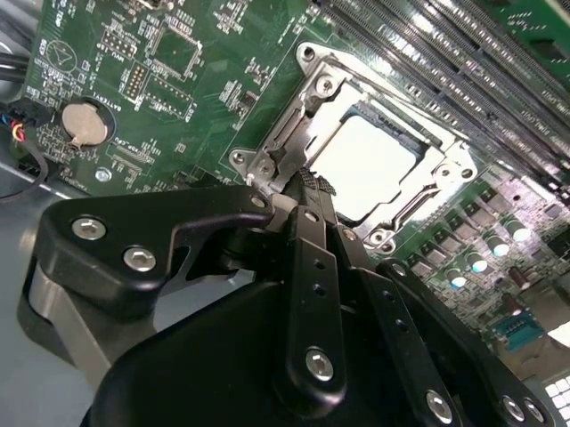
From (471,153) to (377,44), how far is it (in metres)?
0.068

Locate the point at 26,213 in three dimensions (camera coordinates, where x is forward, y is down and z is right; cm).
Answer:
(15.8, 0.1, -11.6)

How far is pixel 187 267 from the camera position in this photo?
9.4cm

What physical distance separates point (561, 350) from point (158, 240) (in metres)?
0.234

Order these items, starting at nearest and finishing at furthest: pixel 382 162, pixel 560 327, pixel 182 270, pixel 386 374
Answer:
pixel 386 374 < pixel 182 270 < pixel 382 162 < pixel 560 327

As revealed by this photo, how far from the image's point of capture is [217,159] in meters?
0.170

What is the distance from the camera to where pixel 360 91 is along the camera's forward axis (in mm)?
145

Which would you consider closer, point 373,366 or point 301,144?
point 373,366

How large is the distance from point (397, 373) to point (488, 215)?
0.135m

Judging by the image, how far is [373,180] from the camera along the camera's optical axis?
164 millimetres

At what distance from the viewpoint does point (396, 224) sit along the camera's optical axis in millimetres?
181

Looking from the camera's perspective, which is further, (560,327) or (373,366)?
(560,327)

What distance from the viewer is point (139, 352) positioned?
58 mm

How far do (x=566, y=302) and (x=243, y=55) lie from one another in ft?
0.681

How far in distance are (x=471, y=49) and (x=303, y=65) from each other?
0.216 feet

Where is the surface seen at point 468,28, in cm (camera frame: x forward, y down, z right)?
(13.3, -7.0, 7.0)

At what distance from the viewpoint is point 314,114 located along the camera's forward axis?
0.152 m

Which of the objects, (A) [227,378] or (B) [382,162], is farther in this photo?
(B) [382,162]

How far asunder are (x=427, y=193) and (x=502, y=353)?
0.442 ft

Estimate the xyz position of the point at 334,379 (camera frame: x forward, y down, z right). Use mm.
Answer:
(62, 29, 9)

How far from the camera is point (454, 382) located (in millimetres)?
88

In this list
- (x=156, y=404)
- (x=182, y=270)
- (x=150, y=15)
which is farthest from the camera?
(x=150, y=15)

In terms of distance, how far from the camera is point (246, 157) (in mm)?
167
